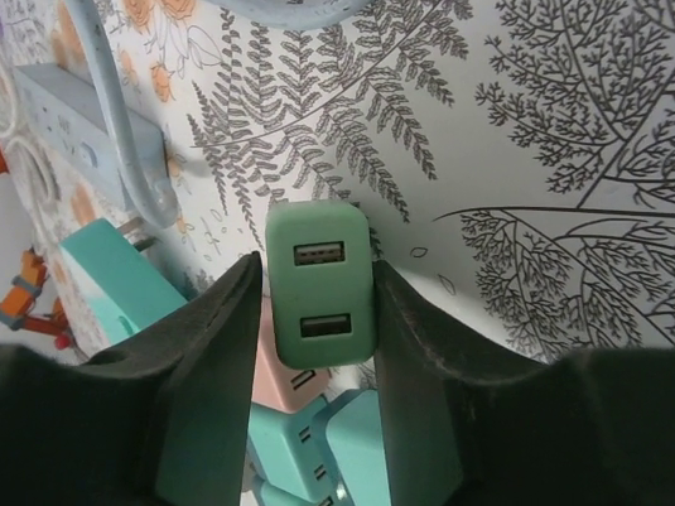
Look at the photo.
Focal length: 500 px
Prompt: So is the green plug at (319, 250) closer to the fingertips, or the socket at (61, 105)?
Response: the green plug

